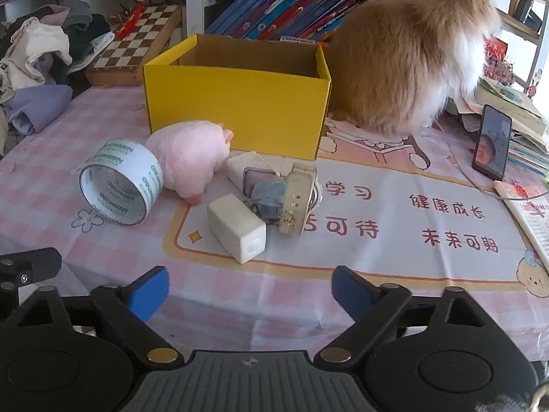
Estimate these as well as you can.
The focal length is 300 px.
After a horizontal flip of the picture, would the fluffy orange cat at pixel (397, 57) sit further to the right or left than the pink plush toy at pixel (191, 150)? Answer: left
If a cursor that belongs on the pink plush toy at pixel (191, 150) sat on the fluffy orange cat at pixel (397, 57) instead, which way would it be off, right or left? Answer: right
